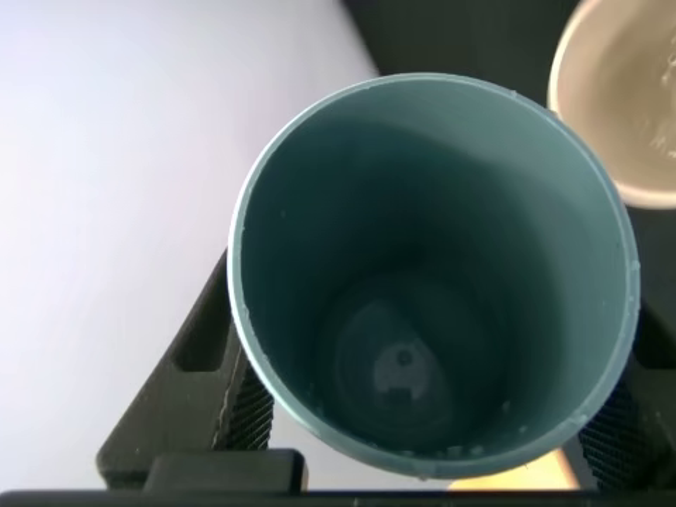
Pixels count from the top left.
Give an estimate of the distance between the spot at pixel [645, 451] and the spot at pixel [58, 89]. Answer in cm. 46.4 centimeters
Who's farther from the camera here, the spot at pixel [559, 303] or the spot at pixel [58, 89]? The spot at pixel [58, 89]
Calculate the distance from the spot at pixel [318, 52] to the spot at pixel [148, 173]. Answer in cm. 18.3 centimeters
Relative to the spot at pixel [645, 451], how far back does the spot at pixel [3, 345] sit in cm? 32.2 centimeters
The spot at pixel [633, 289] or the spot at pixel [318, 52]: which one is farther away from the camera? The spot at pixel [318, 52]
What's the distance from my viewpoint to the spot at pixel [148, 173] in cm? 40.2 centimeters
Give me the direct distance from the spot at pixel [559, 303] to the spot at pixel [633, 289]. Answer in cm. 2.9 centimeters
